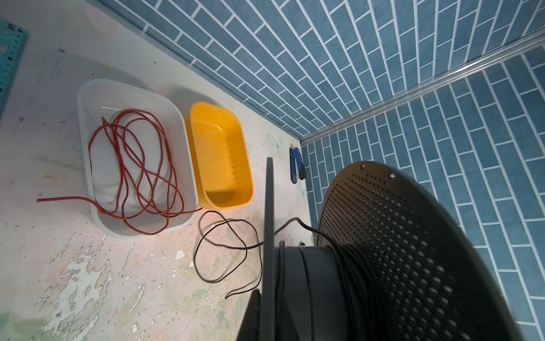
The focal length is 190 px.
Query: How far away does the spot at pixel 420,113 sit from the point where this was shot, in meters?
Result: 0.729
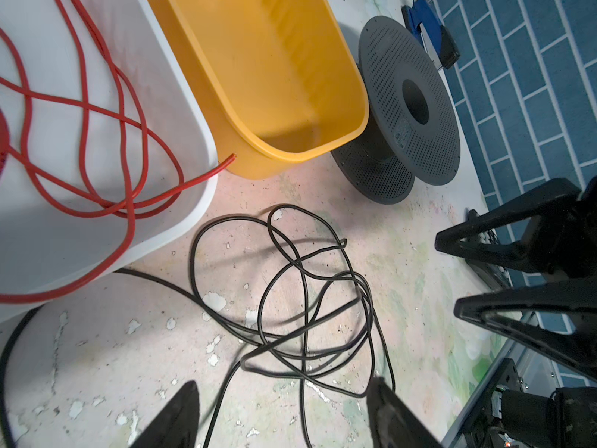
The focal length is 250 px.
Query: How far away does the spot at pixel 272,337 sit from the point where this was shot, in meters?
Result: 0.209
